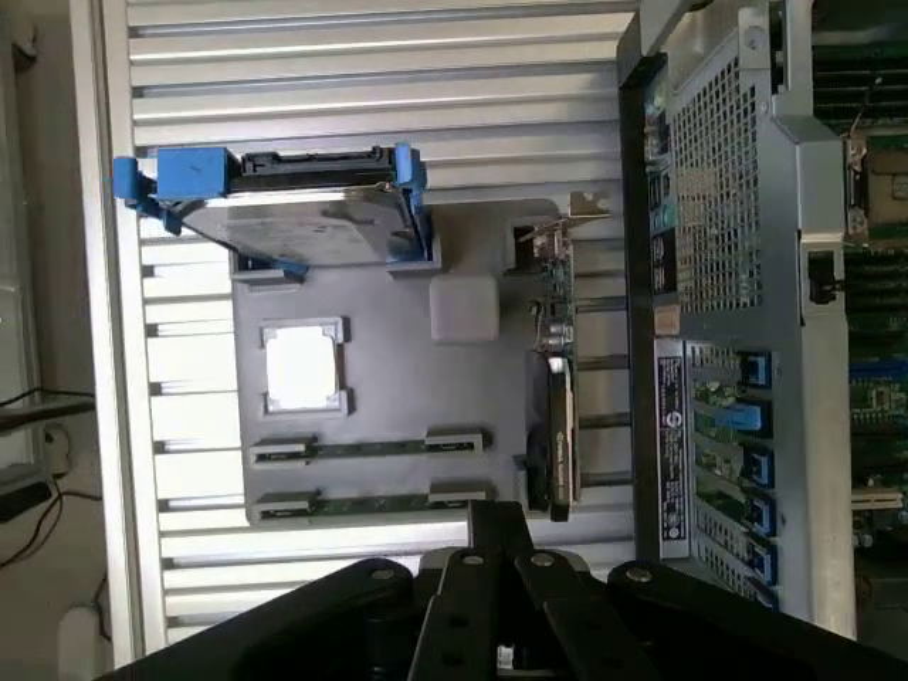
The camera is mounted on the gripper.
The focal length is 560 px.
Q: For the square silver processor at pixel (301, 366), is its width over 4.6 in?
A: no
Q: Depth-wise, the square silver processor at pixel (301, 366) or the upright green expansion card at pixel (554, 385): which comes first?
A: upright green expansion card
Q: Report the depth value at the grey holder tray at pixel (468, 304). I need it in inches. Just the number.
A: 9.0
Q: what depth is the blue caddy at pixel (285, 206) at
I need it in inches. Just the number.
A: 9.0
